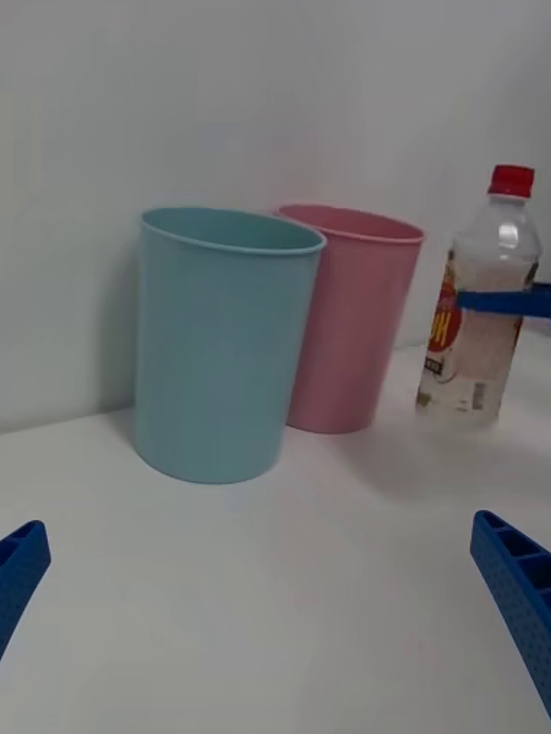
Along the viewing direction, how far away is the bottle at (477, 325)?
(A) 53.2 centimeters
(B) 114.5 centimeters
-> A
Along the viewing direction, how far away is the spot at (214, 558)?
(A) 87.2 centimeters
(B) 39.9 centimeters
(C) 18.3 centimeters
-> B
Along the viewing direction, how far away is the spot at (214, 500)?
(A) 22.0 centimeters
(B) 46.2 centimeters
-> B
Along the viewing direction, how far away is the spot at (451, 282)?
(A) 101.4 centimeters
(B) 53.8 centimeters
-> B
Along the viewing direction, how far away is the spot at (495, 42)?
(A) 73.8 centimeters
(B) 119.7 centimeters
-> A
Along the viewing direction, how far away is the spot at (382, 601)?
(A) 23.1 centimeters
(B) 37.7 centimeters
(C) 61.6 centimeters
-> B
